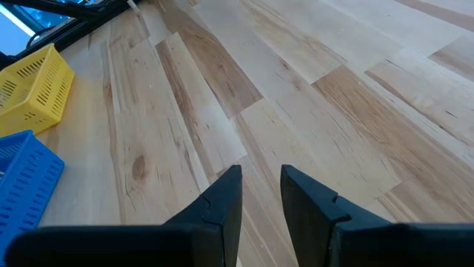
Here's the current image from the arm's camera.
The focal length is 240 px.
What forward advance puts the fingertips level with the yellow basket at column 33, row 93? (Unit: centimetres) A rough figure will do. Approx. 24 centimetres.
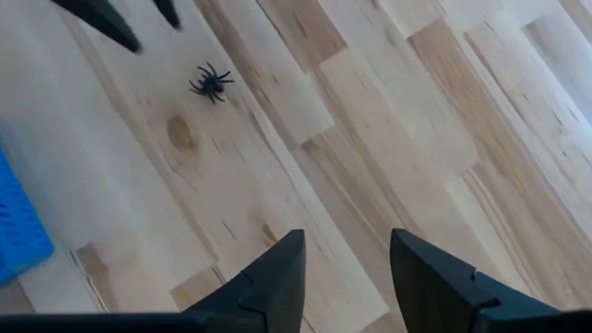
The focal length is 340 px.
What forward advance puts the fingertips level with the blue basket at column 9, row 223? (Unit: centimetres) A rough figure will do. Approx. 10 centimetres.
